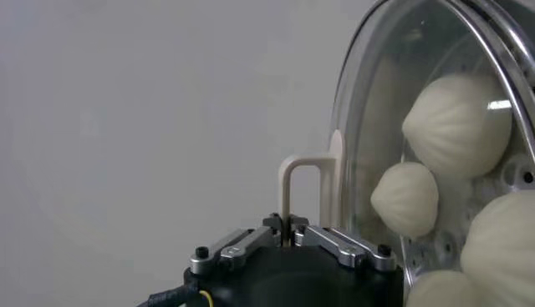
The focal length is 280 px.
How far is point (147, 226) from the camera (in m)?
0.545
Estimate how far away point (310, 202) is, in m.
0.548
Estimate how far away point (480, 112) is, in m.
0.185
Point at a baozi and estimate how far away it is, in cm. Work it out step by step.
Pixel: (404, 199)
Edges: (380, 181), (436, 214)
Size in pixels = √((436 − 380)² + (214 − 181)²) = 65 px
True size ≈ 6.0 cm
Distance from the camera = focal length × true size ÷ size in pixels = 280 × 6.0 ÷ 65 = 25.8 cm
